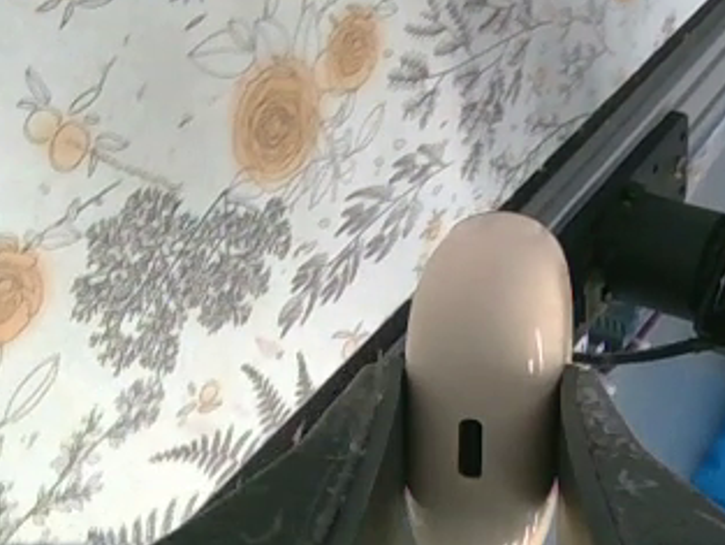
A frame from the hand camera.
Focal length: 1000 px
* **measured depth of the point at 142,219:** 29.5 centimeters.
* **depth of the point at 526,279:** 13.6 centimeters.
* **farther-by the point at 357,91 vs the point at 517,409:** 22.3 centimeters.
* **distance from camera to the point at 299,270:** 35.8 centimeters.
